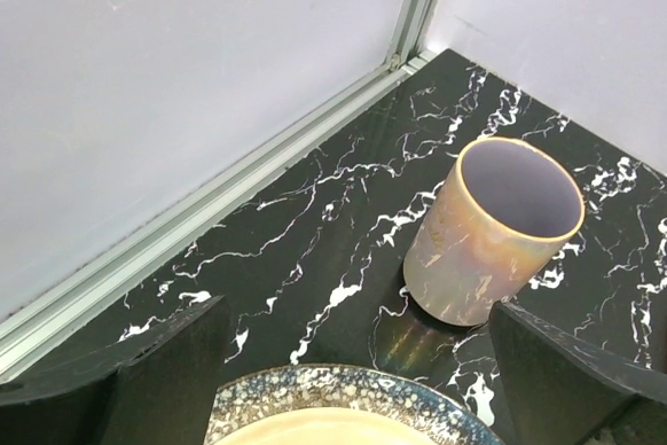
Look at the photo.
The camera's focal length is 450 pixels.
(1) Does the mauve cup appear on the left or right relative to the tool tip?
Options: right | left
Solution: right
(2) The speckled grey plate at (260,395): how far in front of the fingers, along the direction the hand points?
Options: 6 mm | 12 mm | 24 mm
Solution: 24 mm
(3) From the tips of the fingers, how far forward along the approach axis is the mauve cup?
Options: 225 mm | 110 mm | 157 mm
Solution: 157 mm
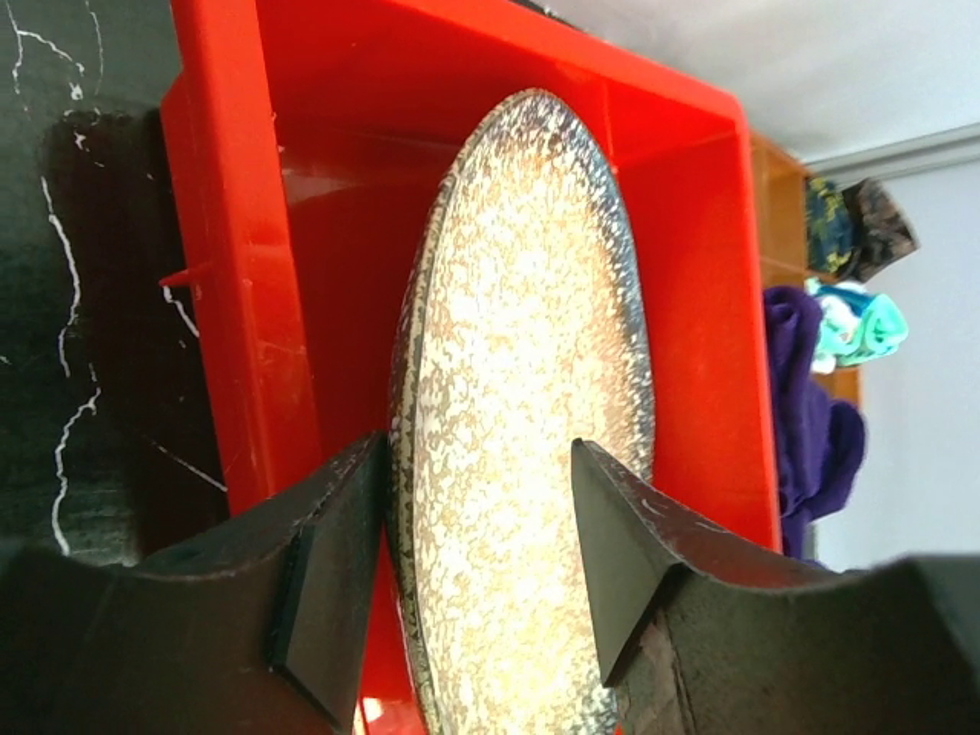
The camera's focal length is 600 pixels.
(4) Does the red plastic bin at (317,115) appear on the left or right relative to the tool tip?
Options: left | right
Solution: left
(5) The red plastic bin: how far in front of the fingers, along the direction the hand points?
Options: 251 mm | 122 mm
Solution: 122 mm
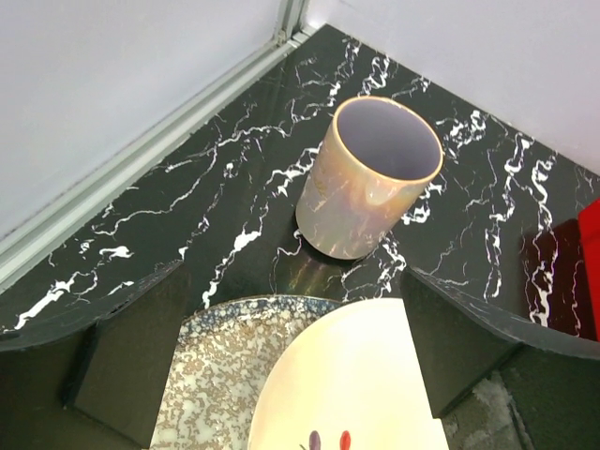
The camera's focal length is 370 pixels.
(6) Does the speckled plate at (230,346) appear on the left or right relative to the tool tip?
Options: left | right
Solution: left
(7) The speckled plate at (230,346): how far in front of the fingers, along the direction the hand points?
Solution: 22 mm.
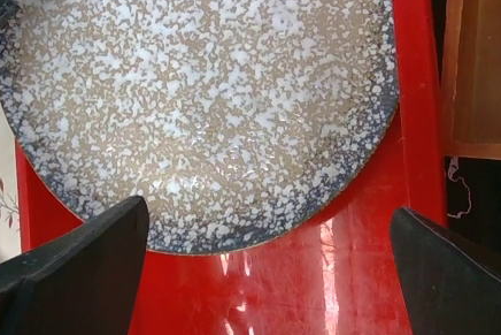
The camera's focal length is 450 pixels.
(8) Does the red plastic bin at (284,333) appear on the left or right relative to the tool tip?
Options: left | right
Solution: right
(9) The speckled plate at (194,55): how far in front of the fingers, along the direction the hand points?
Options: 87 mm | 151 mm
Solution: 151 mm
